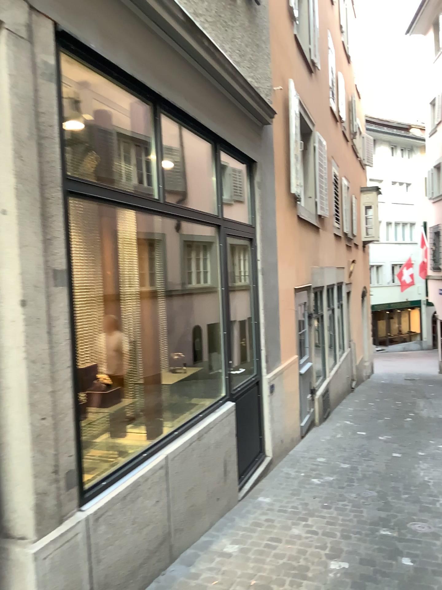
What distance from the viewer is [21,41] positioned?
2.02 m

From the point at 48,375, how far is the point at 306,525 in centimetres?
243

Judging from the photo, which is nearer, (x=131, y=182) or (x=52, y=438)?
(x=52, y=438)

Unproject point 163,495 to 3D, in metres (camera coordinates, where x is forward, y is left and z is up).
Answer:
(2.97, 0.35, -1.23)

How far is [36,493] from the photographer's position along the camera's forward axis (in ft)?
6.64

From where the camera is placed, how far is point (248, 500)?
4129 mm

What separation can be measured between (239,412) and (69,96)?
2954 millimetres

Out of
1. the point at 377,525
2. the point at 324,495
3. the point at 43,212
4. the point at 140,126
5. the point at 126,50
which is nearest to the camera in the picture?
the point at 43,212

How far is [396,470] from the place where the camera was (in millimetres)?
4902

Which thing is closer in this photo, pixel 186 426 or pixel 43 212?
pixel 43 212

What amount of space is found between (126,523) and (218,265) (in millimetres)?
2224

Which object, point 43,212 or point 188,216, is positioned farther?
point 188,216

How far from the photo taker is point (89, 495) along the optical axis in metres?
2.39

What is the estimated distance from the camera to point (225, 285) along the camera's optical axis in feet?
13.9

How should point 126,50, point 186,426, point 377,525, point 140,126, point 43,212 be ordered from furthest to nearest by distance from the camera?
point 377,525
point 186,426
point 140,126
point 126,50
point 43,212

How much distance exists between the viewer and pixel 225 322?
4242mm

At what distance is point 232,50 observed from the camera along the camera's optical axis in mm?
4402

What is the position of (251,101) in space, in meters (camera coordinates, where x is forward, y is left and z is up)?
(4.65, -0.28, 1.82)

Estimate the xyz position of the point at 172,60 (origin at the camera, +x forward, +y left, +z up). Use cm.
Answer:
(335, 34, 159)

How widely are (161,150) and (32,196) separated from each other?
4.33 feet

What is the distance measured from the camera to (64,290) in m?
2.21

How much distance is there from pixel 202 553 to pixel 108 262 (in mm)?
2064

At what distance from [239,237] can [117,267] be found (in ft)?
4.02
